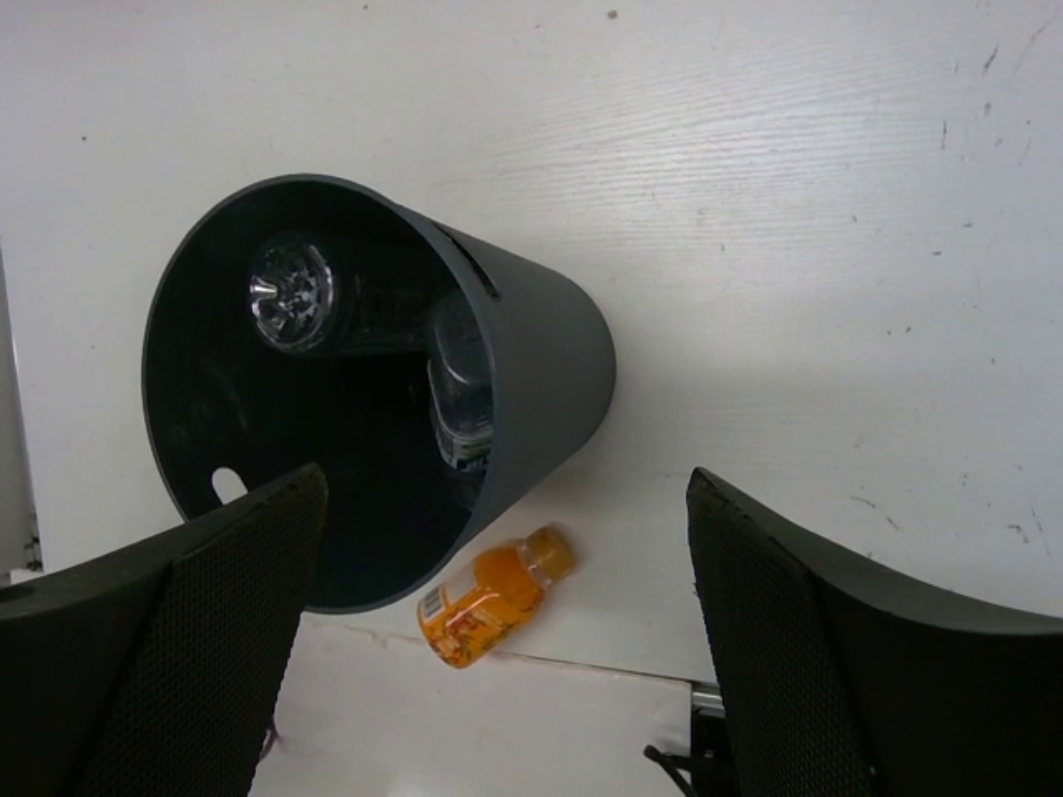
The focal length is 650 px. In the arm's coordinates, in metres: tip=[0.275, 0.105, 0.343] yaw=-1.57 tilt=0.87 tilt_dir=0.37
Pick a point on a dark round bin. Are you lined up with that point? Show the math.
Dark round bin: at (238, 405)
Going straight down, the gripper lands at: (707, 391)
Offset right in the picture ~ -0.242 m
Offset up in the picture ~ -0.005 m
Picture right, in the arm's axes = (cos(yaw), sin(yaw)) = (cos(-1.57), sin(-1.57)) = (0.001, -1.000)
Picture up, in the arm's axes = (-sin(yaw), cos(yaw)) = (1.000, 0.001)
Move = offset right * picture right + offset up * picture up = -0.242 * (0.001, -1.000) + (-0.005) * (1.000, 0.001) = (-0.005, 0.242) m
New position = tip + move = (0.275, 0.105) + (-0.005, 0.242) = (0.270, 0.347) m
Distance to move = sqrt((-0.005)**2 + 0.242**2) = 0.242 m
Lined up (within 0.02 m)? 0.242 >= 0.02, so no
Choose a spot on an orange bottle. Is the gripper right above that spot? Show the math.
Orange bottle: at (492, 596)
Going straight down, the gripper lands at: (707, 391)
Offset right in the picture ~ -0.139 m
Offset up in the picture ~ -0.150 m
Picture right, in the arm's axes = (cos(yaw), sin(yaw)) = (cos(-1.57), sin(-1.57)) = (0.001, -1.000)
Picture up, in the arm's axes = (-sin(yaw), cos(yaw)) = (1.000, 0.001)
Move = offset right * picture right + offset up * picture up = -0.139 * (0.001, -1.000) + (-0.150) * (1.000, 0.001) = (-0.150, 0.139) m
New position = tip + move = (0.275, 0.105) + (-0.150, 0.139) = (0.125, 0.244) m
Distance to move = sqrt((-0.150)**2 + 0.139**2) = 0.205 m
Lined up (within 0.02 m)? 0.205 >= 0.02, so no
